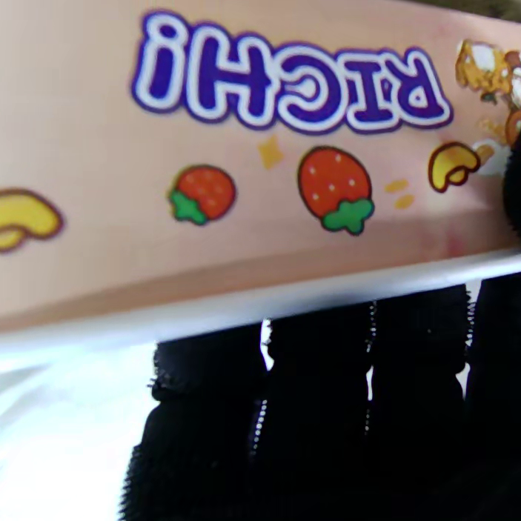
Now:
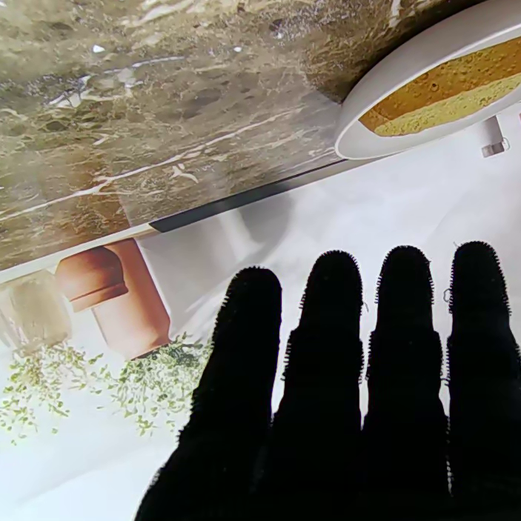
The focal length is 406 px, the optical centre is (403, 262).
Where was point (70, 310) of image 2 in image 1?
out of view
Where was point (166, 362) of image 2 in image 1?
out of view
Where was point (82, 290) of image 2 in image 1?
out of view
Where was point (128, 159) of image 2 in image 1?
out of view
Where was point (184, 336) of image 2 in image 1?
out of view
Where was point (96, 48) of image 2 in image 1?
out of view
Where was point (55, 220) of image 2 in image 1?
out of view
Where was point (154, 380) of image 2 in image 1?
out of view
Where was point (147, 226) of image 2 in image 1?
out of view
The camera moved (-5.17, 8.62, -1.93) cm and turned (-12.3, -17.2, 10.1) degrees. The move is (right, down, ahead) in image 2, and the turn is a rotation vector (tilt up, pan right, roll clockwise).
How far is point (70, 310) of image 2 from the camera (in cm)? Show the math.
Match in image 1: out of view, so can't triangulate
Depth ≈ 55.0 cm
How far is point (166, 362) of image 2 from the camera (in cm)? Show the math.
Match in image 1: out of view, so can't triangulate
Depth ≈ 58.4 cm
